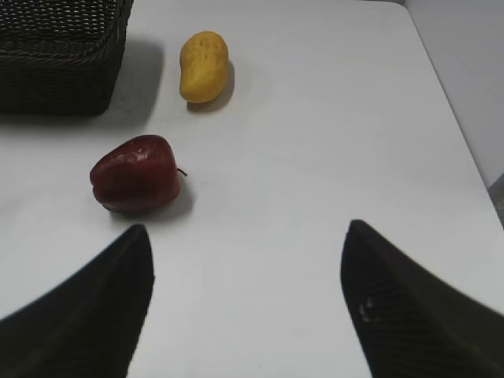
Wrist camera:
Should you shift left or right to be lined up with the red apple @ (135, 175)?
Left
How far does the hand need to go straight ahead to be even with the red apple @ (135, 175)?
21.2 cm
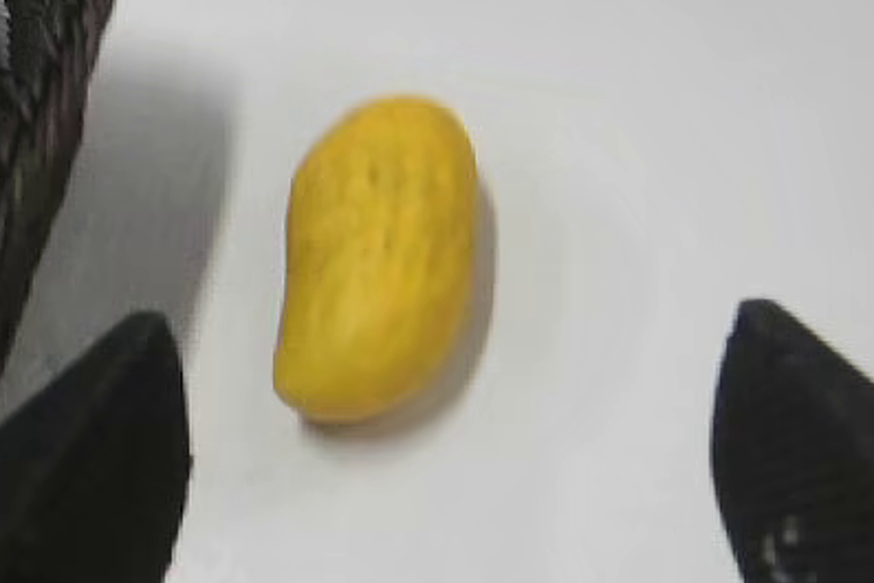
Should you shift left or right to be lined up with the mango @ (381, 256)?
Left
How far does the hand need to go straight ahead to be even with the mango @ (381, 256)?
17.8 cm
